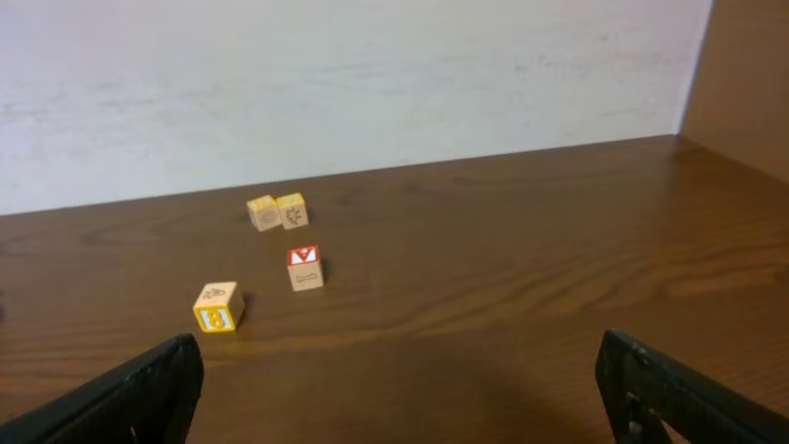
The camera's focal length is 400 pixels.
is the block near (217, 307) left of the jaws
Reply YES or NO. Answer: YES
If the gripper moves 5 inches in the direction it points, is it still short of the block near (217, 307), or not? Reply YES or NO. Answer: YES
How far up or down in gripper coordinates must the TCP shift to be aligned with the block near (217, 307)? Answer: down 5.3 inches
